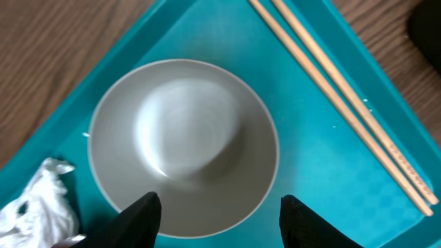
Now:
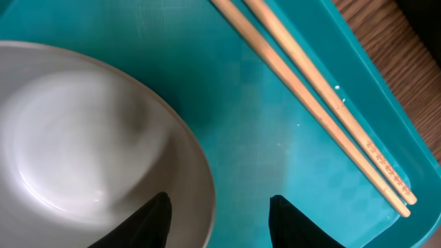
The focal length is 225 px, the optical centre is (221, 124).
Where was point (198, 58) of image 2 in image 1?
[267, 73]
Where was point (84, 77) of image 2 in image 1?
[195, 81]
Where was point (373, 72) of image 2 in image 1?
[392, 89]
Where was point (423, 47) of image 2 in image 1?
[436, 75]
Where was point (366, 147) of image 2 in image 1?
[389, 148]
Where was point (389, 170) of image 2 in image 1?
[410, 170]
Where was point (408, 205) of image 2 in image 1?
[430, 205]
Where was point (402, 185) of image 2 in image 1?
[423, 185]
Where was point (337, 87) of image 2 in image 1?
[365, 100]
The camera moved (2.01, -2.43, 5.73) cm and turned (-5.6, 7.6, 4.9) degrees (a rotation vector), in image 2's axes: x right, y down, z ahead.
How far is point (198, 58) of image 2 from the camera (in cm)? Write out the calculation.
Match in image 1: (267, 73)
Lens distortion: small
Corrected for the turn = (267, 73) rotated by (5.6, -7.6, -4.9) degrees = (232, 48)
Disparity in x = 232 - 198 = 34 px
Pixels from centre = 232 - 221 = 11 px
Depth = (focal length * move right - pixels from centre * move ahead) / disparity = (225 * 2.01 - 11 * 5.73) / 34 = (452.25 - 63.03) / 34 = 389.22 / 34 = 11.4 cm
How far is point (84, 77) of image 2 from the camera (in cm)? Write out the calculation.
Match in image 1: (195, 81)
Lens distortion: small
Corrected for the turn = (195, 81) rotated by (5.6, -7.6, -4.9) degrees = (158, 60)
Disparity in x = 158 - 84 = 74 px
Pixels from centre = 158 - 221 = -63 px
Depth = (focal length * move right - pixels from centre * move ahead) / disparity = (225 * 2.01 - (-63) * 5.73) / 74 = (452.25 - (-360.99)) / 74 = 813.24 / 74 = 11.0 cm
